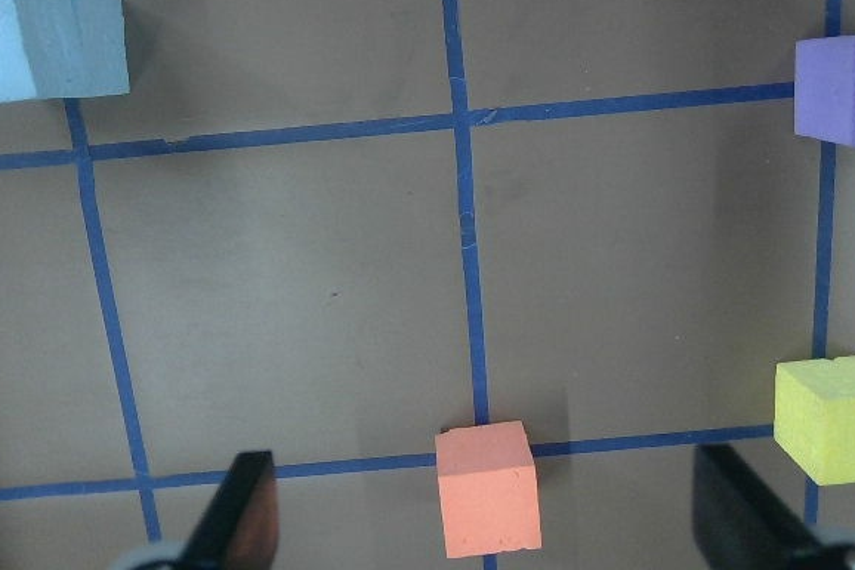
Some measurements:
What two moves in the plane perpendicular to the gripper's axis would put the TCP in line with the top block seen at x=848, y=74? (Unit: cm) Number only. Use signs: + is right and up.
21.8, 11.0
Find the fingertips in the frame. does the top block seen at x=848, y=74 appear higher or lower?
higher
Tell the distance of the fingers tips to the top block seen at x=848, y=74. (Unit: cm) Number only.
33.6
